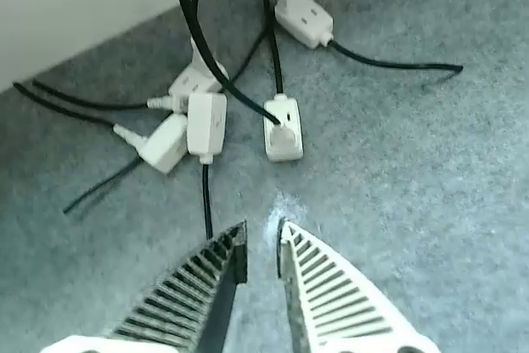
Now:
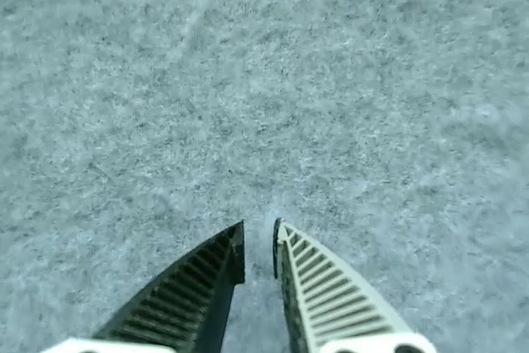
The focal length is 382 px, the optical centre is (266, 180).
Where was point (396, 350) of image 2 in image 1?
on the gripper
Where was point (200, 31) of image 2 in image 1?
out of view
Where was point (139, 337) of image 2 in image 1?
on the gripper
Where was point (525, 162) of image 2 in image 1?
out of view
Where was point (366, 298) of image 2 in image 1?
on the gripper
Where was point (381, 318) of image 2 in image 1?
on the gripper
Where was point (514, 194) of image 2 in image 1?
out of view
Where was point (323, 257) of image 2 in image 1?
on the gripper
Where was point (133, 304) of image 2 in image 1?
on the gripper
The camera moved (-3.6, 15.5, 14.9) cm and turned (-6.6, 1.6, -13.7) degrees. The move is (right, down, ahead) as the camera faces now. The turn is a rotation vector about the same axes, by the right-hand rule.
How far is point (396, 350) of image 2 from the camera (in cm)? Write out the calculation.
Match in image 1: it moves with the camera, so can't triangulate
Depth by eye ≈ 7.5 cm
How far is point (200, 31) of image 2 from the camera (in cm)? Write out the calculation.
Match in image 1: out of view, so can't triangulate
Depth by eye ≈ 15.6 cm
